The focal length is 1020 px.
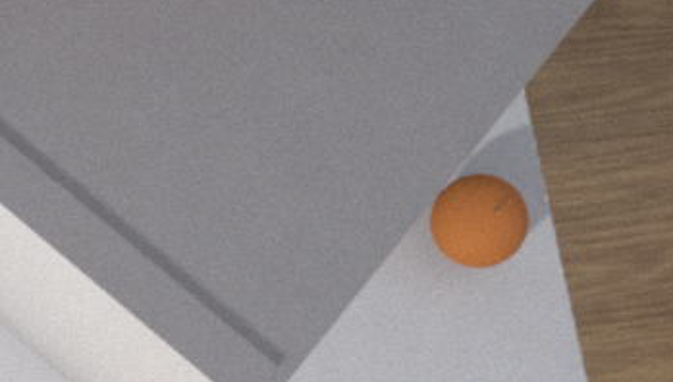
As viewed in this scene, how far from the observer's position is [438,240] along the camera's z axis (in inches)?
32.60

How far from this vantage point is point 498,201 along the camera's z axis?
31.91 inches

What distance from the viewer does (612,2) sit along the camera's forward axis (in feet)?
5.874

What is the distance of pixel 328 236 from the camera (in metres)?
0.225

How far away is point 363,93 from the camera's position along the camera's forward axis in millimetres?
235
